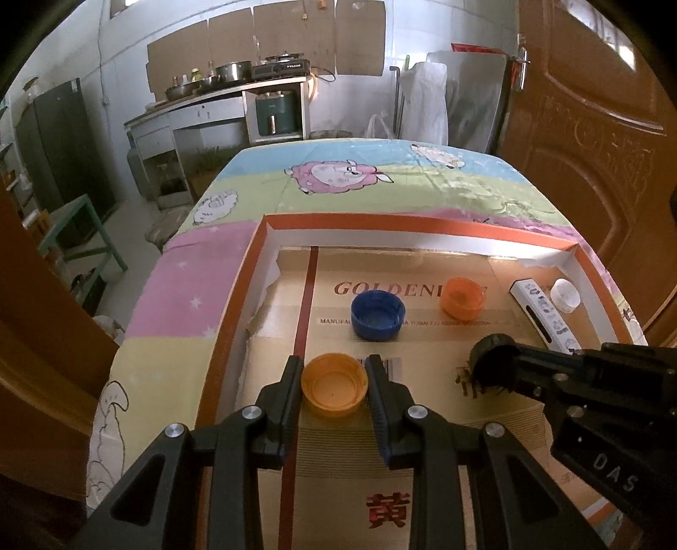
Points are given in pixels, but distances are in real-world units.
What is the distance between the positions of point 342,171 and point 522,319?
0.270 m

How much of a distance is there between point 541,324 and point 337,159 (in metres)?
0.328

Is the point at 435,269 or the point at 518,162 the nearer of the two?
the point at 435,269

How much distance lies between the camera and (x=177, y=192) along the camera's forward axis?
150.6 cm

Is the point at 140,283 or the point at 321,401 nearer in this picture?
the point at 321,401

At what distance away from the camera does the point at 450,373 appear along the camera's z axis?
0.130 meters

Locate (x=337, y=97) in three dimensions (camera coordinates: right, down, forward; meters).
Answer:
(0.016, -1.392, 1.430)

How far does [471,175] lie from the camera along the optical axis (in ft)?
1.064

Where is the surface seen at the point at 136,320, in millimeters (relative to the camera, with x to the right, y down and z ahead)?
(-155, 20, 159)

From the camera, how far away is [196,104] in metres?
1.013

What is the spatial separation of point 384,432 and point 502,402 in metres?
0.091

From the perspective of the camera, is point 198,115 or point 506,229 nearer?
point 506,229

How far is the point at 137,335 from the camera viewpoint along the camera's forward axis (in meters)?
0.150

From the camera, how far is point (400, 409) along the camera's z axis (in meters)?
0.082

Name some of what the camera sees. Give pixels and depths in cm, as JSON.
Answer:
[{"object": "blue cap", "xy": [378, 315], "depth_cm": 14.7}, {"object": "orange cap", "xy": [462, 298], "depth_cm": 15.6}, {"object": "cardboard tray", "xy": [254, 254], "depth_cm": 16.5}, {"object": "yellow-orange cap", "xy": [333, 385], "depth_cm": 11.5}]

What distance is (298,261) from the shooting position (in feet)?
0.633

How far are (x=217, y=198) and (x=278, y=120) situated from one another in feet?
4.456

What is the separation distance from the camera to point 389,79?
133.0 cm
